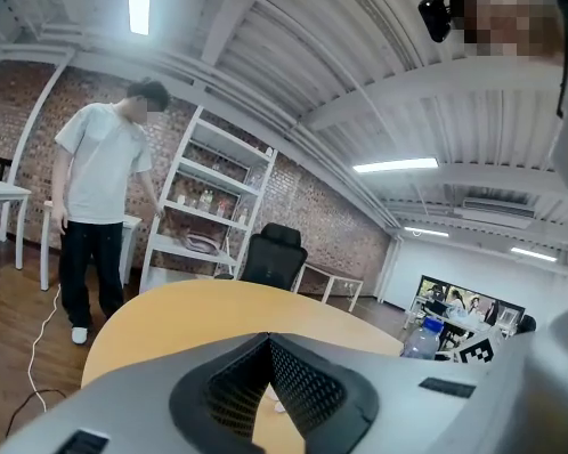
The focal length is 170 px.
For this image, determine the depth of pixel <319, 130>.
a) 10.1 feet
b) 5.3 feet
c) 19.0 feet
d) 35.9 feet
a
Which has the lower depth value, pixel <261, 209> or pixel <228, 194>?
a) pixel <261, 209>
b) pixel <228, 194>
b
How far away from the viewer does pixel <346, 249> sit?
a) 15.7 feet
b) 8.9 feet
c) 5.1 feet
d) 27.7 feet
a
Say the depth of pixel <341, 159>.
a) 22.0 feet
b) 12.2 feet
b
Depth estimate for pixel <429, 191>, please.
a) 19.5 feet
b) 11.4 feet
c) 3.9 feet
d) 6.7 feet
b
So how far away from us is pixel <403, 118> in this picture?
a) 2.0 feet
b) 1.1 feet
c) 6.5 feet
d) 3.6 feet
c
